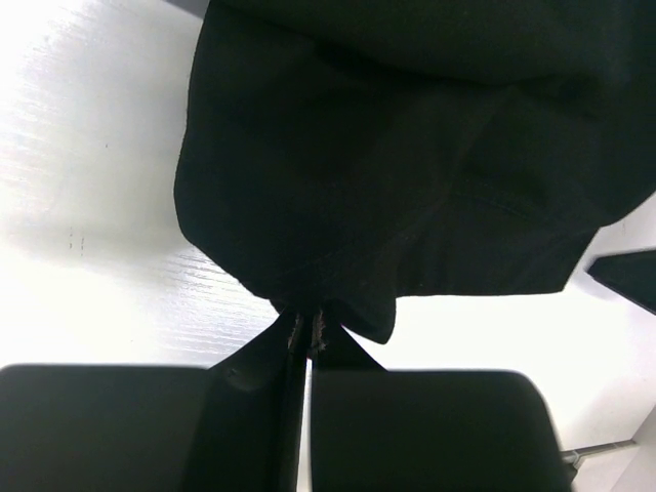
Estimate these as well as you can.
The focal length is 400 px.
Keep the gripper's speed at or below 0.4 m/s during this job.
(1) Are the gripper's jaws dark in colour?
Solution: Yes, the gripper's jaws are dark.
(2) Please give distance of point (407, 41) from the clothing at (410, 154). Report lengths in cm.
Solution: Approx. 4.3 centimetres
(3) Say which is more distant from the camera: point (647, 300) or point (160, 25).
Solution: Point (647, 300)
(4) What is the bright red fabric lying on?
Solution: The fabric is black rather than bright red, and it lies on a white surface.
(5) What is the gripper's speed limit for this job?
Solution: 0.4 m/s
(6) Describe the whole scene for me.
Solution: A piece of black fabric is spread with some folds over a pale, brightly lit surface. The dark jaws of a gripper reach in from the bottom of the view, with their tips at the fabric's lower edge. Part of another dark object shows at the right edge.
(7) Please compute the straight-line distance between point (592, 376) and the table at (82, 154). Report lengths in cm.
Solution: Approx. 47.9 centimetres
